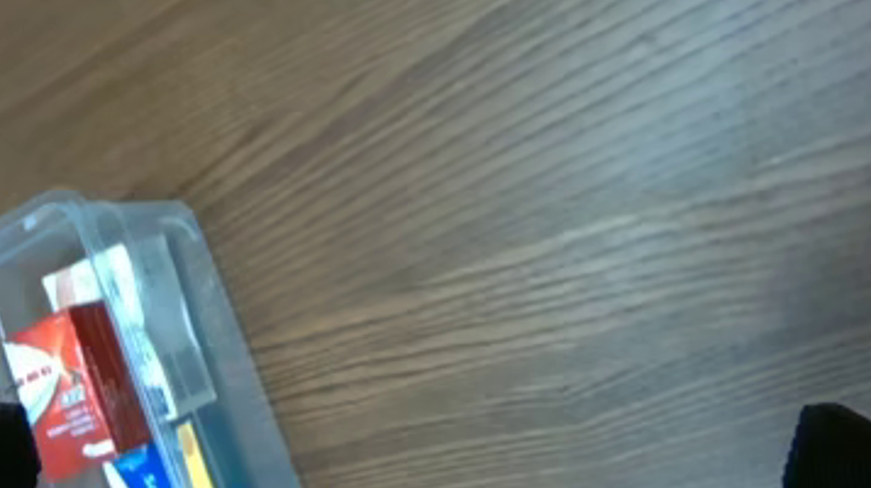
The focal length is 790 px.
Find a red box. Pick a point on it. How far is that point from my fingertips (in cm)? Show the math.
Where the fingertips would meet: at (398, 448), depth ≈ 9.5 cm
Red box: at (62, 352), depth ≈ 44.5 cm
Forward = object depth - fingertip depth = 44.5 - 9.5 = 35.0 cm
Right of the fingertips ≈ -19.0 cm
Down from the fingertips ≈ 7.5 cm
Total distance = √(forward² + right² + down²) = √(35.0² + (-19.0)² + 7.5²) = 40.5 cm
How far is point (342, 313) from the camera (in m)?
0.455
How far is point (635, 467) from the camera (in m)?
0.387
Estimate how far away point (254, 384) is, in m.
0.481
